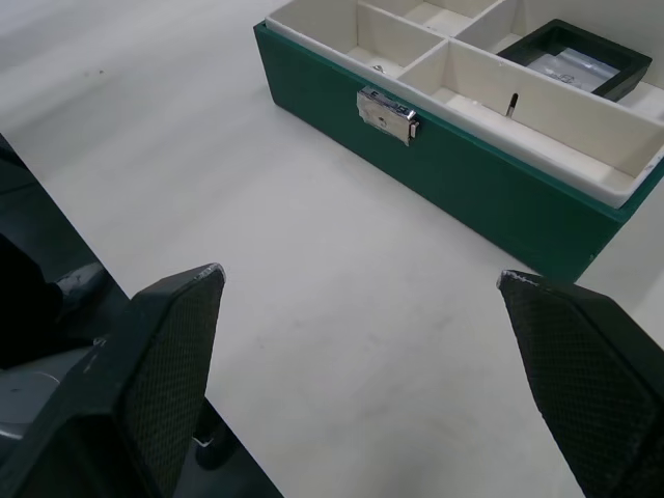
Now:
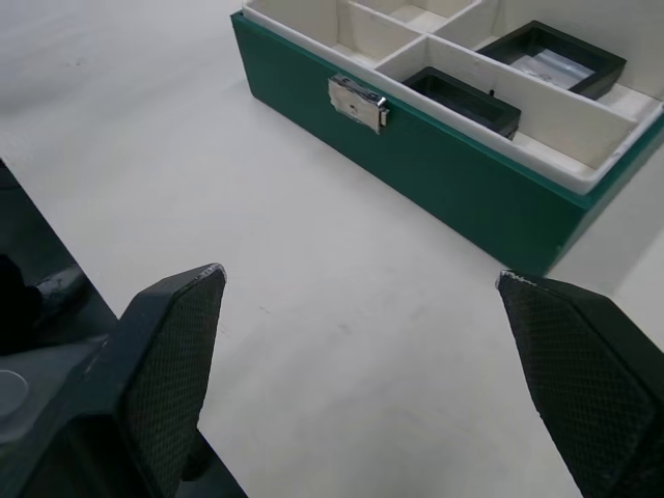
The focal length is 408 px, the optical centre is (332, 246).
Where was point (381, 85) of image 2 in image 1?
[409, 98]
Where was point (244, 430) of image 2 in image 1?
[293, 439]
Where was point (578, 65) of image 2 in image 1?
[602, 64]
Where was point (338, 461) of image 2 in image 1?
[385, 467]
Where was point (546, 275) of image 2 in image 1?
[574, 282]
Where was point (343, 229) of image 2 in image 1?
[375, 239]
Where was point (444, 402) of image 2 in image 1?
[483, 410]
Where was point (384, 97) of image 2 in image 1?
[414, 110]
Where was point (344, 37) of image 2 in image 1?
[364, 41]
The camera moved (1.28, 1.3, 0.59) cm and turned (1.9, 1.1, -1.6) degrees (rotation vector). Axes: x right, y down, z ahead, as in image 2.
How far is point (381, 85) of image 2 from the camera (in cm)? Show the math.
In image 1: (409, 98)
Lens distortion: small
Corrected for the turn = (409, 98) rotated by (-1.9, -1.1, 1.6) degrees = (404, 116)
Disparity in y = 116 - 85 = 31 px
Pixels from centre = 116 - 246 = -130 px
Depth = (focal length * move down - pixels from centre * move ahead) / disparity = (408 * 1.3 - (-130) * 0.59) / 31 = (530.4 - (-76.7)) / 31 = 607.1 / 31 = 19.6 cm
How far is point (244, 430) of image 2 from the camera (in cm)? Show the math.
In image 1: (293, 439)
Lens distortion: small
Corrected for the turn = (293, 439) rotated by (-1.9, -1.1, 1.6) degrees = (279, 455)
Disparity in x = 279 - 244 = 35 px
Pixels from centre = 279 - 332 = -53 px
Depth = (focal length * move right - pixels from centre * move ahead) / disparity = (408 * 1.28 - (-53) * 0.59) / 35 = (522.24 - (-31.27)) / 35 = 553.51 / 35 = 15.8 cm
